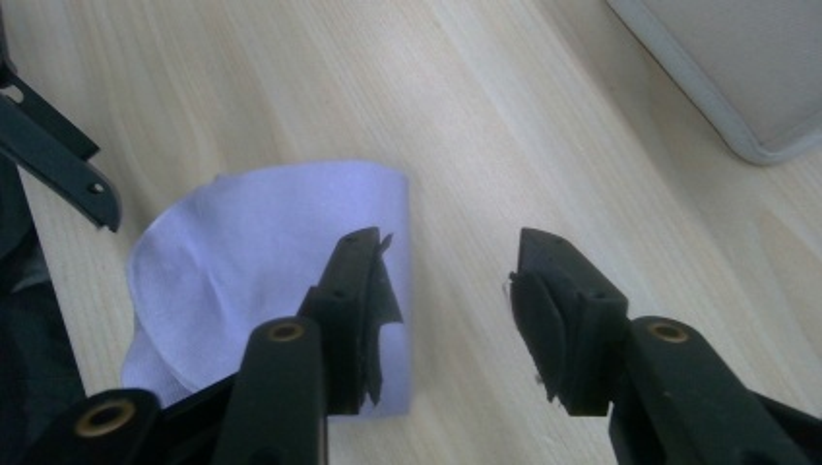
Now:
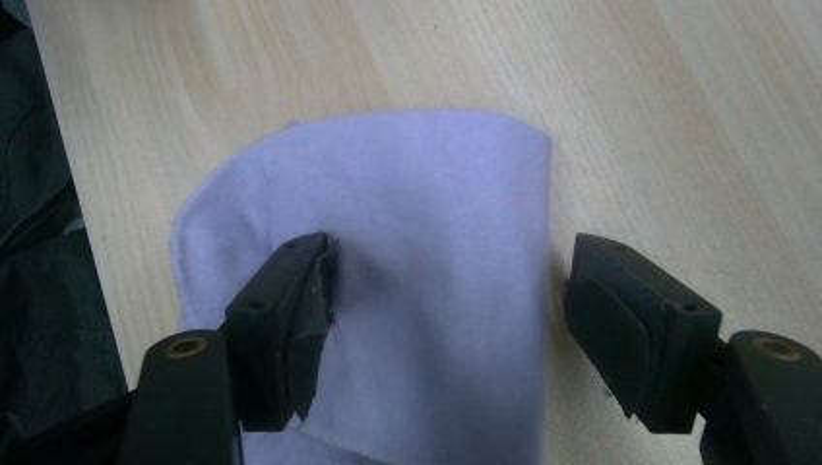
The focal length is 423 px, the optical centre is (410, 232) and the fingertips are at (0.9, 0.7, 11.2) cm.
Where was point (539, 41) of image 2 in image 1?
[402, 109]
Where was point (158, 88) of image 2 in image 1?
[110, 155]
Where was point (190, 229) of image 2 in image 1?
[142, 258]
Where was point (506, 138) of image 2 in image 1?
[371, 177]
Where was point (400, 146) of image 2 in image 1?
[301, 188]
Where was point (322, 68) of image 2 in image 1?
[244, 135]
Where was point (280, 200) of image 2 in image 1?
[211, 233]
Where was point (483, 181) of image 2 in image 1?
[355, 208]
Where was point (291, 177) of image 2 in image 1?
[219, 215]
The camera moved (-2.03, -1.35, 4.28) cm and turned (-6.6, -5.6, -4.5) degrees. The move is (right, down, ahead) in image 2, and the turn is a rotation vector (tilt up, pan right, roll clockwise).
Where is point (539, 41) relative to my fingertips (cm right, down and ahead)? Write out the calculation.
Match in image 1: (402, 109)
Lens distortion: small
With the camera's turn undone = (402, 109) rotated by (6.6, 5.6, 4.5) degrees = (456, 55)
Shift in x = 456 - 539 = -83 px
Pixels from centre = 456 - 410 = 46 px
Depth = (focal length * move right - pixels from centre * move ahead) / shift = (423 * (-2.03) - 46 * 4.28) / (-83) = (-858.69 - 196.88) / (-83) = -1055.57 / (-83) = 12.7 cm
Right of the camera = (x - centre x) * depth / focal length = (539 - 410) * 12.7 / 423 = 3.9 cm
Down from the camera = (y - centre y) * depth / focal length = (41 - 232) * 12.7 / 423 = -5.7 cm
From the fingertips = (right, down, depth) - fingertips = (3.9, -5.7, 12.7) - (0.9, 0.7, 11.2) = (3.0, -6.4, 1.5) cm
If I closed now, would that point be between the fingertips? no
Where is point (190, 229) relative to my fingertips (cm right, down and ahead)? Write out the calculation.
Match in image 1: (142, 258)
Lens distortion: small
With the camera's turn undone = (142, 258) rotated by (6.6, 5.6, 4.5) degrees = (197, 191)
Shift in y = 191 - 229 = -38 px
Pixels from centre = 191 - 232 = -41 px
Depth = (focal length * move down - pixels from centre * move ahead) / shift = (423 * (-1.35) - (-41) * 4.28) / (-38) = (-571.05 - (-175.48)) / (-38) = -395.57 / (-38) = 10.4 cm
Right of the camera = (x - centre x) * depth / focal length = (190 - 410) * 10.4 / 423 = -5.4 cm
Down from the camera = (y - centre y) * depth / focal length = (229 - 232) * 10.4 / 423 = -0.1 cm
From the fingertips = (right, down, depth) - fingertips = (-5.4, -0.1, 10.4) - (0.9, 0.7, 11.2) = (-6.3, -0.8, -0.8) cm
If I closed now, would that point be between the fingertips? no
